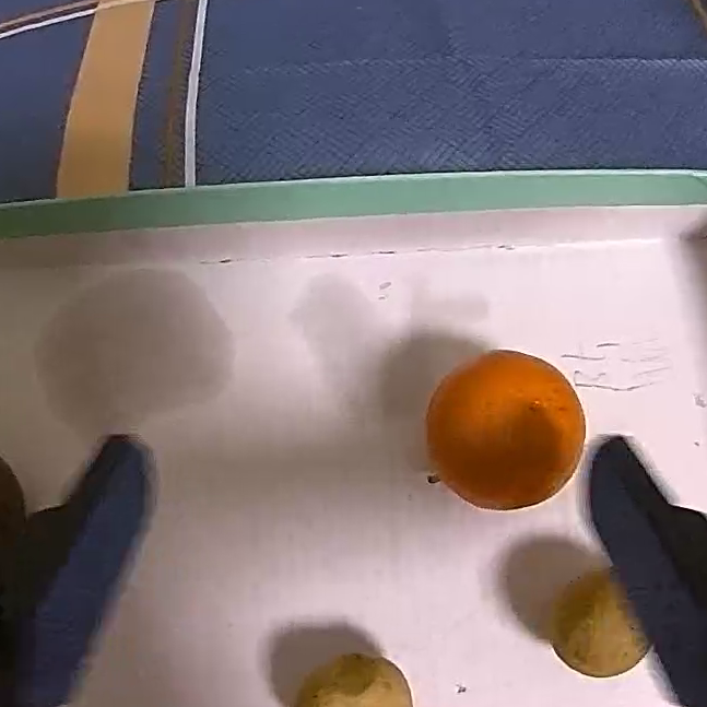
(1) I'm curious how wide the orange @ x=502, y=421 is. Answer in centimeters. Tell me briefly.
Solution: About 3.4 centimetres.
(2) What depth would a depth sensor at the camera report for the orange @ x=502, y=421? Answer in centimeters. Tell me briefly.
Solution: 13.4 centimetres.
